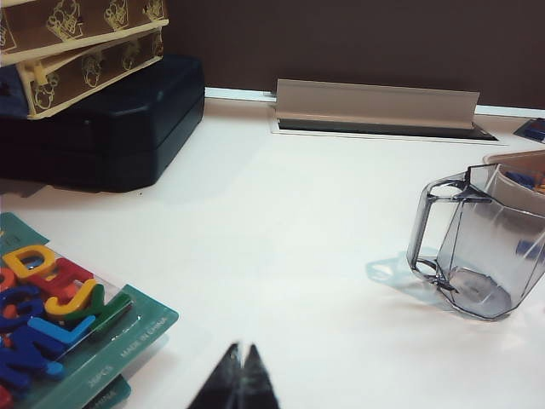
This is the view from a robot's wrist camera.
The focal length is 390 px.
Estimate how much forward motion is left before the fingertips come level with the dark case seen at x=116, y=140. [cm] 30 centimetres
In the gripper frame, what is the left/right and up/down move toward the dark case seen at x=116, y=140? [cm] left: 15 centimetres, down: 5 centimetres
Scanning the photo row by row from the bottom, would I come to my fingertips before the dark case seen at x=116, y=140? yes
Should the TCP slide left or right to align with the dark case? left
